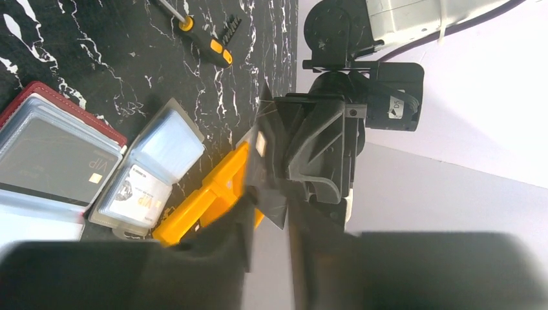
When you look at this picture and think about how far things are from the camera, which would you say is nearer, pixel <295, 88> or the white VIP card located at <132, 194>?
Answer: The white VIP card located at <132, 194> is nearer the lens.
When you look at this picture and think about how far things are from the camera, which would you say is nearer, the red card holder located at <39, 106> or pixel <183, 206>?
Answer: The red card holder located at <39, 106> is nearer the lens.
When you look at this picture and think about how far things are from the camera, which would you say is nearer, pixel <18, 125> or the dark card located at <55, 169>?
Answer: Pixel <18, 125> is nearer the lens.
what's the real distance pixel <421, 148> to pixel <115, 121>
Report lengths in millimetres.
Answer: My estimate is 915 mm.
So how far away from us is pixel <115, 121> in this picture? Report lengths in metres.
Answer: Approximately 0.280 m.
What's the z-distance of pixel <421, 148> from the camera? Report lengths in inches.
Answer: Approximately 36.4 in.
